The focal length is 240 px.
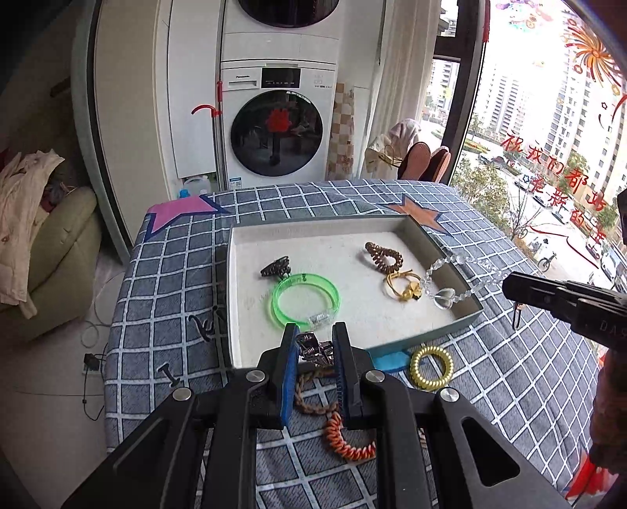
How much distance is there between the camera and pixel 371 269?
32.3 centimetres

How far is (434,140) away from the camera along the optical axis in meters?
1.210

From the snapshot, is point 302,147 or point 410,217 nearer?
point 410,217

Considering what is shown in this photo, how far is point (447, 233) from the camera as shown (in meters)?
0.424

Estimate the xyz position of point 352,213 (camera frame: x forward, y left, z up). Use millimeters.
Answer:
(433, -66, 100)

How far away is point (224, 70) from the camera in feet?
2.544

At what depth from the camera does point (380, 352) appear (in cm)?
22.3

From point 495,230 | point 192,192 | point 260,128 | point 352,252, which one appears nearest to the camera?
point 352,252

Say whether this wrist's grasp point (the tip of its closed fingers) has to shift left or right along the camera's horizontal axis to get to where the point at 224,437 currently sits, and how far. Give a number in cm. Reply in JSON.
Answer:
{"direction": "left", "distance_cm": 2.4}

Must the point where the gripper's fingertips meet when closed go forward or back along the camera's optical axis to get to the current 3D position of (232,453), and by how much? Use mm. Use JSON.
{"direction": "back", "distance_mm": 86}

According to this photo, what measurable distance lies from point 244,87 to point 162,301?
1.097 m

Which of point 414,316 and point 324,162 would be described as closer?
point 414,316

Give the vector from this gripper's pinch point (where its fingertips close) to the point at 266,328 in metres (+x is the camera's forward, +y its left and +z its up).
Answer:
(0.117, 0.052, -0.029)

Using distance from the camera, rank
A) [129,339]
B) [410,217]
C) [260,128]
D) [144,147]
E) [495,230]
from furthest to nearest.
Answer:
[260,128], [144,147], [495,230], [410,217], [129,339]

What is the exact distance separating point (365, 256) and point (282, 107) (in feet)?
3.481

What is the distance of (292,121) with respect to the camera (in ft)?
3.556

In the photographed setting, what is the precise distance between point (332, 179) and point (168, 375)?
4.825 ft

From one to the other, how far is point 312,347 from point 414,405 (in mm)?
67

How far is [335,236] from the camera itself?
371mm

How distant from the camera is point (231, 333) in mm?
209

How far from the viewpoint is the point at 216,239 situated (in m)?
0.349

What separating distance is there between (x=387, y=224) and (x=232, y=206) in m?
0.281

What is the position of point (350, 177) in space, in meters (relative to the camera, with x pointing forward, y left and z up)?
(1.500, -0.222, 0.589)

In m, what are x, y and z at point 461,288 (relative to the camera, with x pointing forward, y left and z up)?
(0.284, -0.196, -0.028)

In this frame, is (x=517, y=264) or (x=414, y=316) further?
(x=517, y=264)

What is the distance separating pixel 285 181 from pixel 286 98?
19.25 inches

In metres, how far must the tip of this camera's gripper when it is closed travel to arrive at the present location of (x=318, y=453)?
0.126
